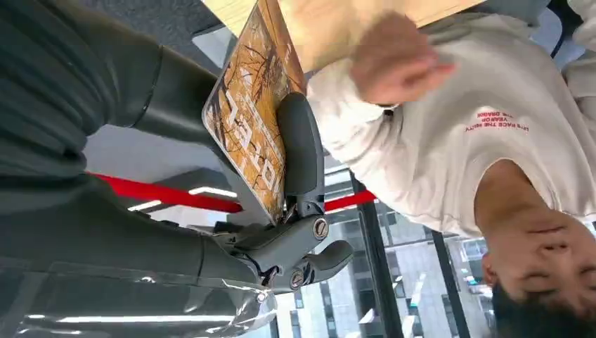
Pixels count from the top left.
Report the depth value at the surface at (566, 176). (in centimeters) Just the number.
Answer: 48.9
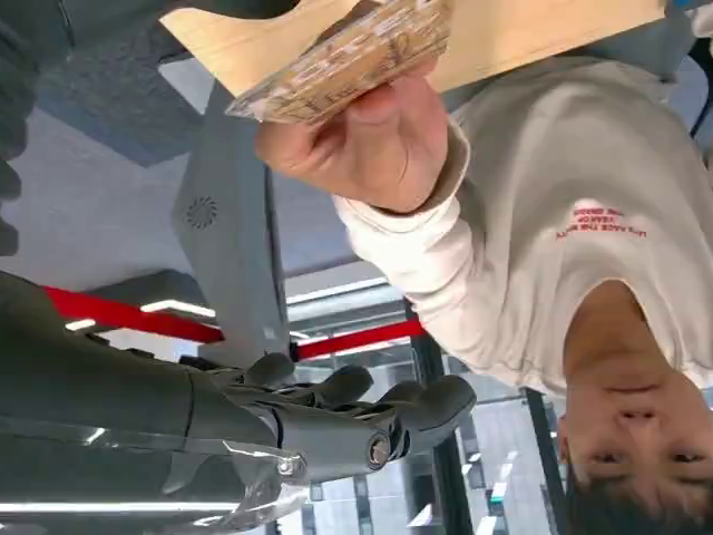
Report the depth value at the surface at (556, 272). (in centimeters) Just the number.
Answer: 55.7
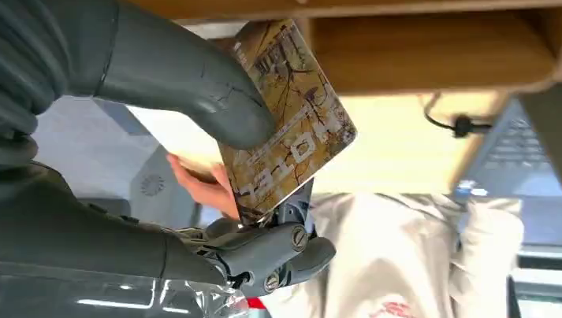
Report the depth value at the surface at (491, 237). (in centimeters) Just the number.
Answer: 72.8
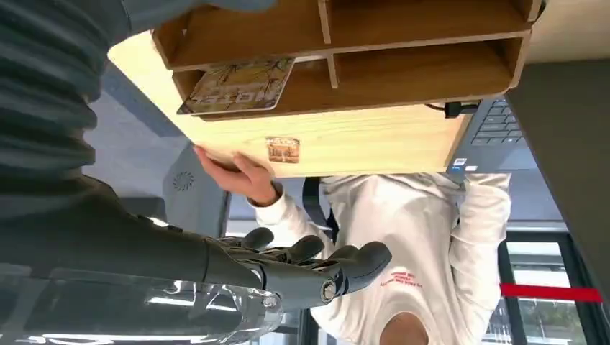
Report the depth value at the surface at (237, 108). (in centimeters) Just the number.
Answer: 14.8
